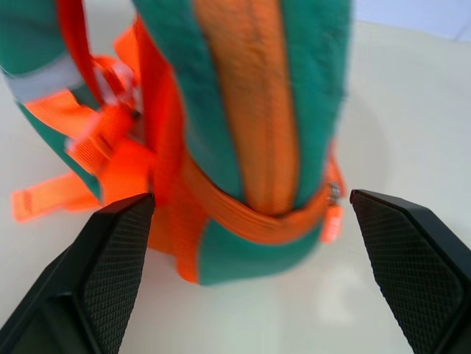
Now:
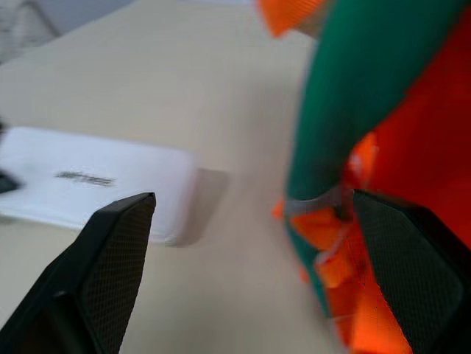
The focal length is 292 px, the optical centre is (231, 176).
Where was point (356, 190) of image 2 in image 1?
on the gripper
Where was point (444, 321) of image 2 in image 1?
on the gripper
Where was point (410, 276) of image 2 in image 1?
on the gripper
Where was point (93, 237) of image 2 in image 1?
on the gripper
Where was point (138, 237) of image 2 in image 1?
on the gripper
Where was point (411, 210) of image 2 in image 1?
on the gripper
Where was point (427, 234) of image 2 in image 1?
on the gripper
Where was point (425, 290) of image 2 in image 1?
on the gripper
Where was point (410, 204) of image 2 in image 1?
on the gripper
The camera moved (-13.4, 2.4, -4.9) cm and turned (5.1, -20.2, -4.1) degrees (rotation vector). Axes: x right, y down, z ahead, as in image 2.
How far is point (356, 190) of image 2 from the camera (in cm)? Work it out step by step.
Same point in image 1: it moves with the camera, so can't triangulate
Depth by eye ≈ 10.0 cm
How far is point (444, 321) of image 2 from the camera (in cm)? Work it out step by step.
Same point in image 1: it moves with the camera, so can't triangulate
Depth by eye ≈ 6.1 cm
